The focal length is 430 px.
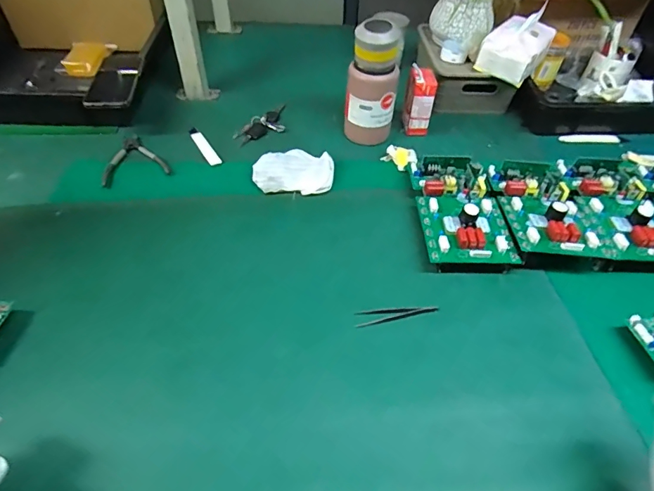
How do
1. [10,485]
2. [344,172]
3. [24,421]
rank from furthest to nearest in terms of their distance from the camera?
[344,172] > [24,421] > [10,485]

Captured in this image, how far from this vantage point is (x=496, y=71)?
79.9cm

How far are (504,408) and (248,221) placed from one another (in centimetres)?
42.2

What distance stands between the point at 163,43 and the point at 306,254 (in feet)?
2.00

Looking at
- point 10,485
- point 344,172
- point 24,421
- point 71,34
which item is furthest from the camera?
point 71,34

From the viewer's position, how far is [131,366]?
1.602ft

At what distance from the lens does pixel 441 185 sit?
0.67m

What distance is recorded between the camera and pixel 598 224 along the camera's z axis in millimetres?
626

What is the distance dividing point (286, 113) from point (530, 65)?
1.531 ft

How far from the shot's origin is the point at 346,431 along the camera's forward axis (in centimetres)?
45.3

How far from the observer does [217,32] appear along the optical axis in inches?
43.38

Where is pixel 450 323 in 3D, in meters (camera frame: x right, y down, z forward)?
(0.155, 0.098, 0.536)

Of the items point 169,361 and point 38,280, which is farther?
point 38,280

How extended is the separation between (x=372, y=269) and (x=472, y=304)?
0.14 m

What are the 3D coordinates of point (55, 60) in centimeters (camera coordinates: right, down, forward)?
(-59.2, -40.4, 93.0)

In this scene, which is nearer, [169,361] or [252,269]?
[169,361]

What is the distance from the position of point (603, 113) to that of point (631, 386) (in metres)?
0.56

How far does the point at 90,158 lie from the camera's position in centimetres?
73.4

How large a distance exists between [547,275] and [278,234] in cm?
39.2

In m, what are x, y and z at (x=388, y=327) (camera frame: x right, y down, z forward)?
(0.077, 0.103, 0.535)

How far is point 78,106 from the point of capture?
2.489 ft

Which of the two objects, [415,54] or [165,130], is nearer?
[165,130]

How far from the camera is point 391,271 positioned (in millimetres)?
596
